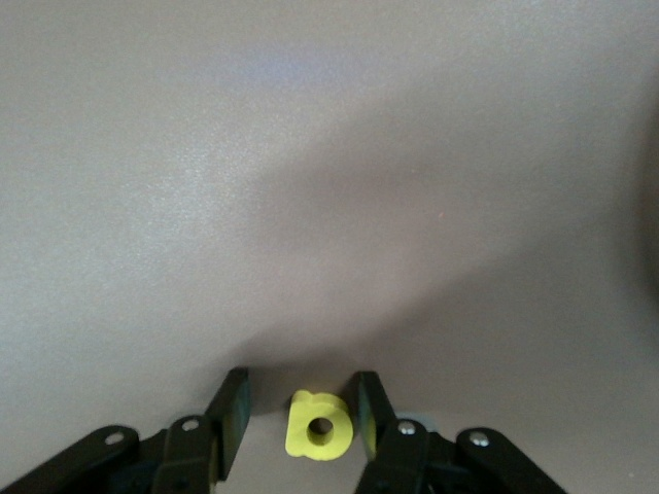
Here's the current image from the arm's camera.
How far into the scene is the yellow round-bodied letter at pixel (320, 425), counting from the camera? 15.6 cm.
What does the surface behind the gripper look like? It is a plain greyish surface with a slight sheen and soft shadows across it.
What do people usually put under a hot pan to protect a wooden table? A trivet or heatproof mat
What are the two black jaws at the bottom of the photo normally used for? Gripping and holding objects
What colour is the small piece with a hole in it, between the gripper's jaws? Yellow
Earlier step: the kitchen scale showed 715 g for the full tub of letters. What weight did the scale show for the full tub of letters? 715 g
